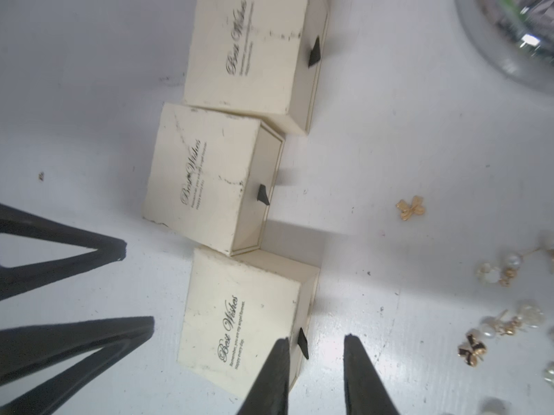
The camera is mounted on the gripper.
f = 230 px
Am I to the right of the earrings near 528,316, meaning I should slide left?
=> Nope.
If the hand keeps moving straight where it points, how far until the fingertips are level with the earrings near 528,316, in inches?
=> 1.1 in.
